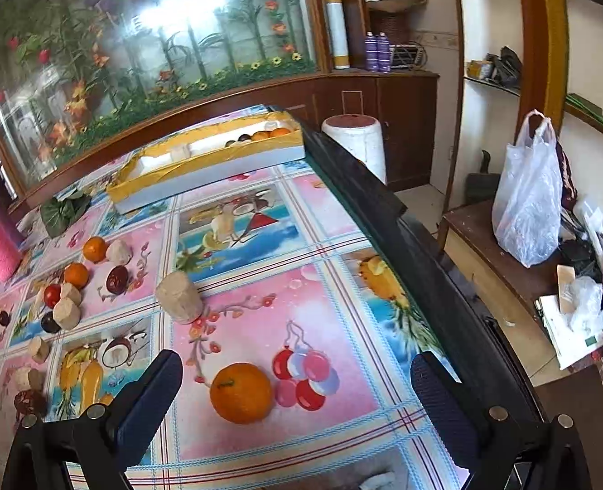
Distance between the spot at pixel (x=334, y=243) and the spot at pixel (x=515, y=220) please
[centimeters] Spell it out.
seventy-three centimetres

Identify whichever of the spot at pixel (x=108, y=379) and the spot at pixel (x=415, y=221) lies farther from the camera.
the spot at pixel (x=415, y=221)

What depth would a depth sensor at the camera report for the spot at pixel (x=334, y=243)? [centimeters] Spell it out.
twenty-four centimetres

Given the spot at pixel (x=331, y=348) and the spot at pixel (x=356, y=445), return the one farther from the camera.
the spot at pixel (x=331, y=348)

